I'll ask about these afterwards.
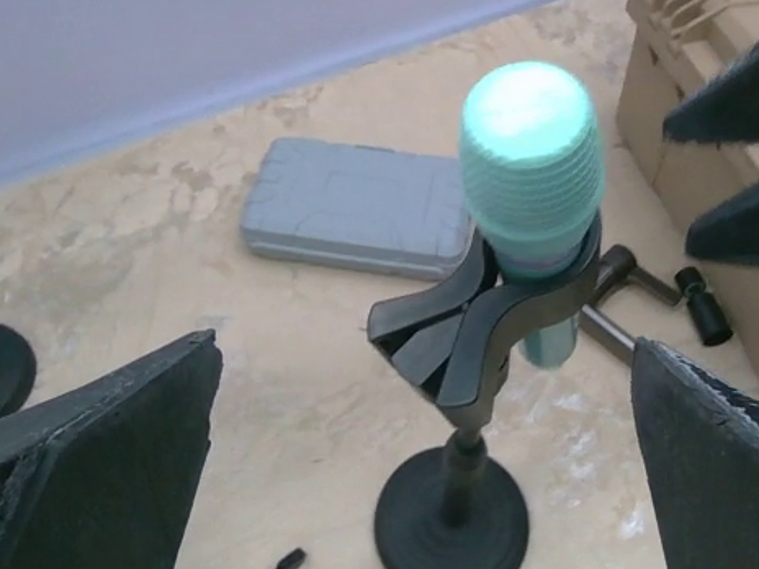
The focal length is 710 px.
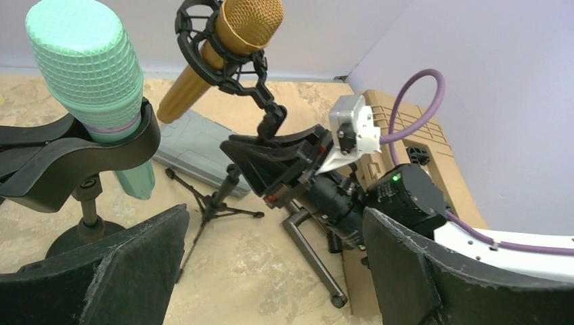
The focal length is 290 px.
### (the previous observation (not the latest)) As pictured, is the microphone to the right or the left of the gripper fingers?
right

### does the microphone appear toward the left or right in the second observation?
left

